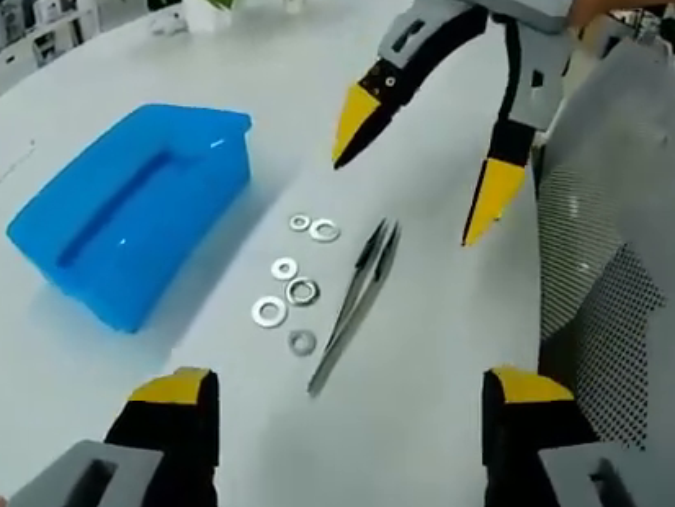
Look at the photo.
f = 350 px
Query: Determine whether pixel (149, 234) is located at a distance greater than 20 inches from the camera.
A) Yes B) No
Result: B
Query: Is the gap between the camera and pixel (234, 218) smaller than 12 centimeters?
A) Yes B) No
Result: B
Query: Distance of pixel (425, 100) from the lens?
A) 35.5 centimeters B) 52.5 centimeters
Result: A
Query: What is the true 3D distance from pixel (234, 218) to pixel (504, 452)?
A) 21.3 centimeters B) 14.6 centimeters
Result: A
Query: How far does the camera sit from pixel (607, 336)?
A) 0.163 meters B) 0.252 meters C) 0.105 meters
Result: A
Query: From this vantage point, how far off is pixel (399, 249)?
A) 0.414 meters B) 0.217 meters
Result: B
